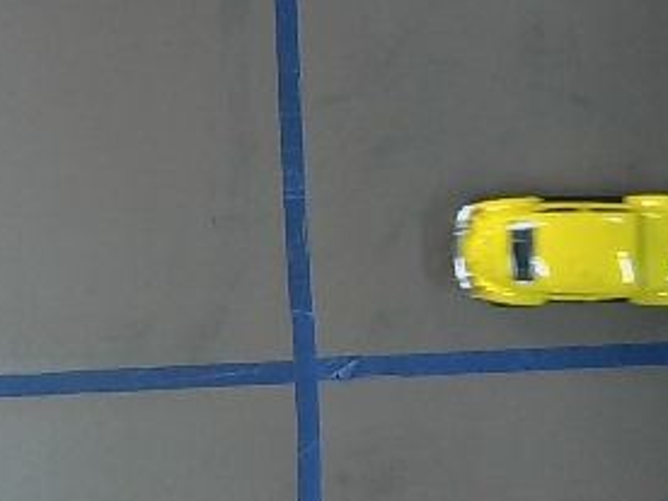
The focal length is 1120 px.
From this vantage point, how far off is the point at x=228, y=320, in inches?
19.8 in
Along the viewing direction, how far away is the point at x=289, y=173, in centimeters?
50.4 cm
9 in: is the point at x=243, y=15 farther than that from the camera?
Yes
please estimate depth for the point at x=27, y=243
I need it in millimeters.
492 mm
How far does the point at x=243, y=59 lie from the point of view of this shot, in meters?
0.499 m
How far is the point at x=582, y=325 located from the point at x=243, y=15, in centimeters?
20.7 cm
